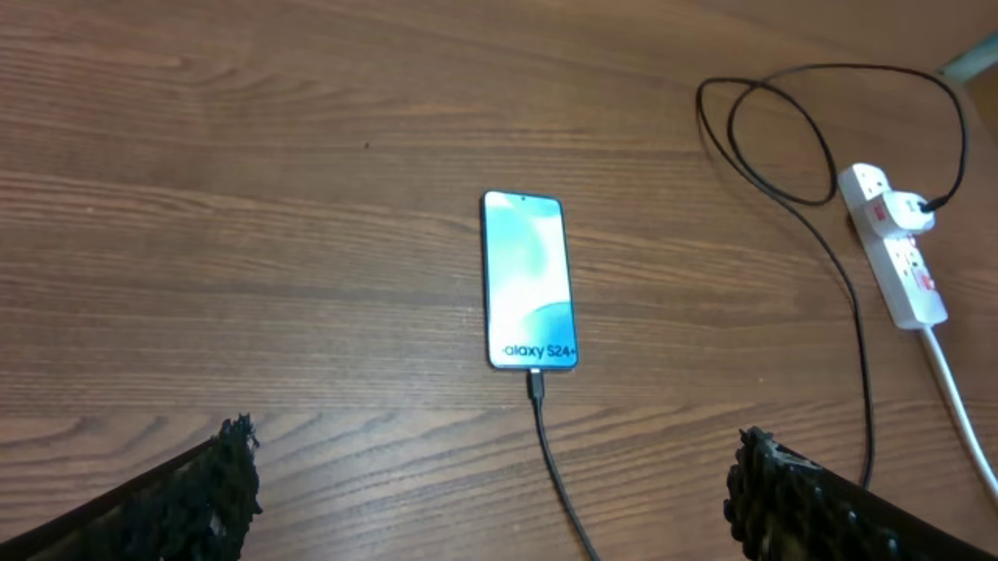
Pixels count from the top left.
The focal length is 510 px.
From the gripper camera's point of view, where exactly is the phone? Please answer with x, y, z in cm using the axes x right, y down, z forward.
(2.3, 0.4, 42.0)
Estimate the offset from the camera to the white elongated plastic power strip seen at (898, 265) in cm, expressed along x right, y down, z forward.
(45.1, -1.8, 56.8)
